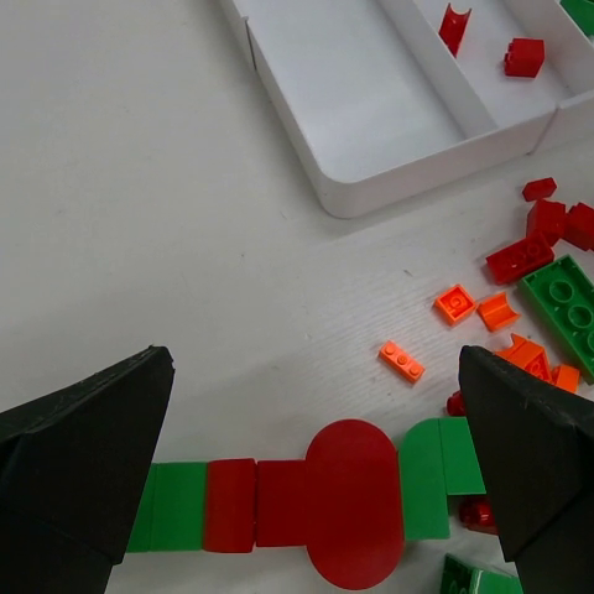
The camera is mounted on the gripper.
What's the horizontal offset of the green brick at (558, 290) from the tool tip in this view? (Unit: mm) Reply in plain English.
Best guess: 129 mm to the right.
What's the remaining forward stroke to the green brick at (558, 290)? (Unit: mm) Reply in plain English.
Something like 88 mm.
